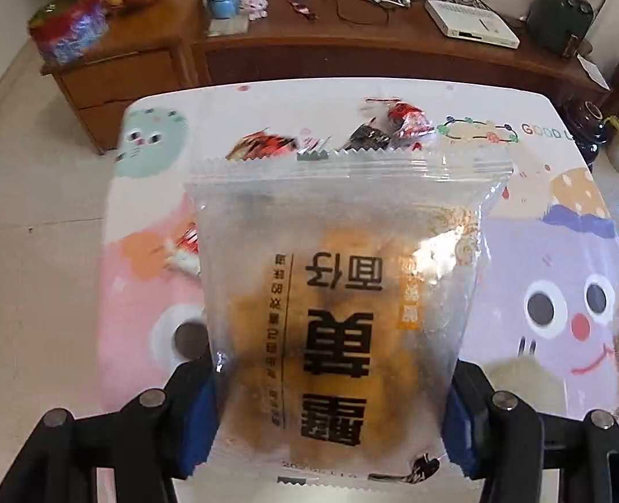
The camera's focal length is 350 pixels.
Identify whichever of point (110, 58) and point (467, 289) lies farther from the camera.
point (110, 58)
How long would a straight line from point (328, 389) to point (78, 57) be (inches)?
44.0 inches
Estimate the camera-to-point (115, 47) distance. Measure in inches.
30.0 inches
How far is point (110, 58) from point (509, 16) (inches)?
63.5 inches
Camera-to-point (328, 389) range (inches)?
3.3 inches
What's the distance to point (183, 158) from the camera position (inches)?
14.9 inches
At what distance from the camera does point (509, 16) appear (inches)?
45.1 inches
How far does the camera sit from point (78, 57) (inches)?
29.3 inches
